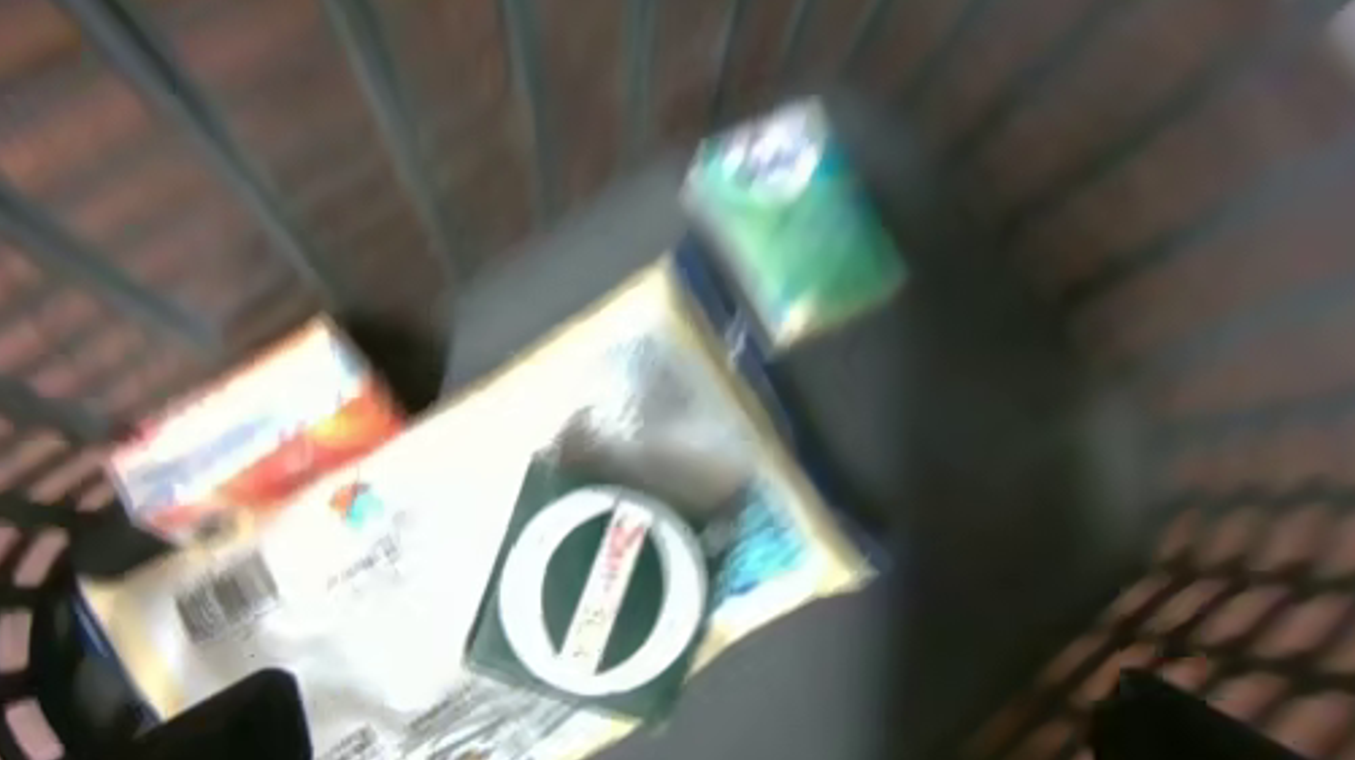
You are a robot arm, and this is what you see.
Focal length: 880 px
For the white pouch at x=407, y=558 and the green packet at x=788, y=215, which is farther from the camera? Tell me briefly.
Looks like the green packet.
What is the distance between the camera and the orange box at x=252, y=444 (mm)? Tell me briefly.
242 millimeters.
How far from the camera would you say the dark green box at x=599, y=593 is (mm)? Tell me briefly.
About 245 millimeters from the camera.
how far between the barcode at x=228, y=601 and the orange box at x=252, y=444
Report lengths in mm. Tell me briefly.
Roughly 45 millimeters.
Tell me the width of the orange box at x=252, y=444 in the real world. Report lengths in mm. Tell me briefly.
Approximately 36 millimeters.
